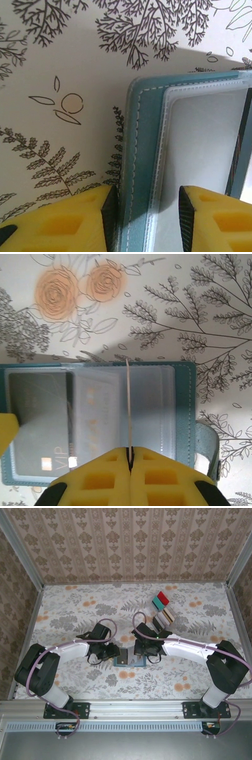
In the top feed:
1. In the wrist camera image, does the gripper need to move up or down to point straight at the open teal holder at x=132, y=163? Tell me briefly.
Direction: up.
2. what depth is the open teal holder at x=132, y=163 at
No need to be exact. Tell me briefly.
I'd say 3 inches.
